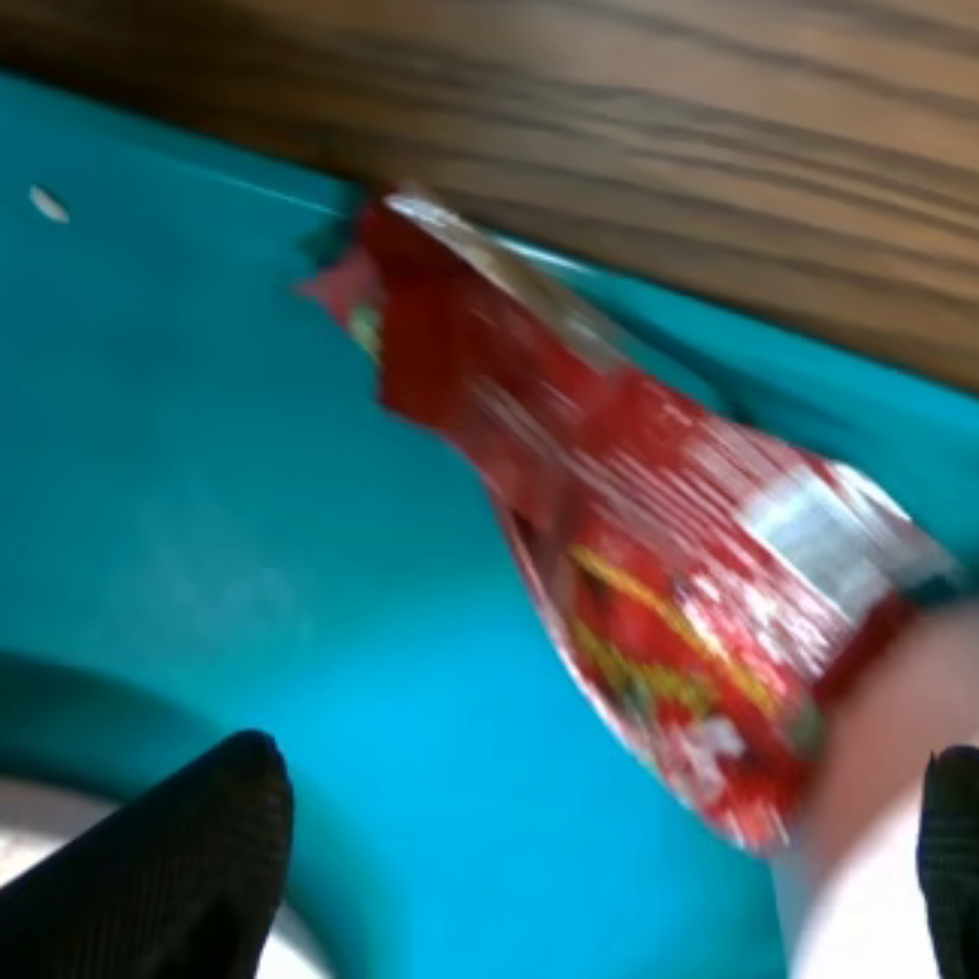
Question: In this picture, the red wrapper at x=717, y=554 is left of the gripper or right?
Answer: right

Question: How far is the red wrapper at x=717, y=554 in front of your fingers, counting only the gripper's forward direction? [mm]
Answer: 69

